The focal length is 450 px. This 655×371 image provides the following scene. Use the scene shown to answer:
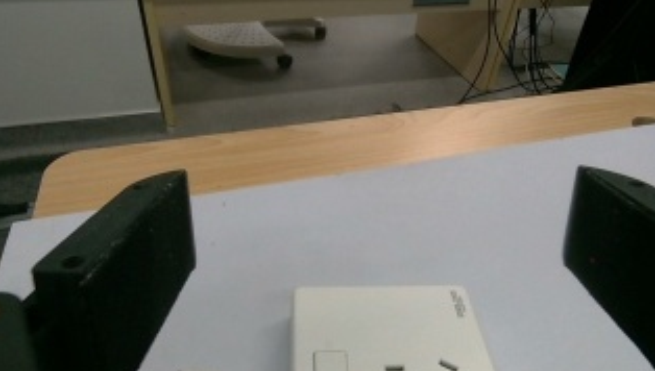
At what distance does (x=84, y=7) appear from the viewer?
44.73 inches

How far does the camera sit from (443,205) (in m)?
0.310

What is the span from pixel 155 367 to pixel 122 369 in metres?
0.157

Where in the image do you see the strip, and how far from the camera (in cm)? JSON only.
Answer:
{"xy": [393, 353], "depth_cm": 19.8}

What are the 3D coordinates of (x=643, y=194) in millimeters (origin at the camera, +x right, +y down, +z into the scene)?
(58, 2, 83)

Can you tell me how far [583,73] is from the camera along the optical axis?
143.7cm

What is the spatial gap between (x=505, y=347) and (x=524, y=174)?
0.507 feet

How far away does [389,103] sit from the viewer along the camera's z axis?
5.315ft

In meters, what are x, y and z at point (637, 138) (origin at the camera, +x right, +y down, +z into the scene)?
(0.271, -0.041, 0.390)

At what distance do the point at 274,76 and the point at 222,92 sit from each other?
228mm

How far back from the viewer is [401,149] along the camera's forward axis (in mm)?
394

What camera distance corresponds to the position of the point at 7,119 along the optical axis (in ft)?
4.180

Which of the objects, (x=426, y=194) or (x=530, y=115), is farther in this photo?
(x=530, y=115)

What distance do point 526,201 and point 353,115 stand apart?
1.247 meters

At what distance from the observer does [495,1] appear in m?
1.488

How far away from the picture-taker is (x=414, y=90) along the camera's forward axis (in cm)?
169.3

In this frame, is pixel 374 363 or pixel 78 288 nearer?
pixel 78 288
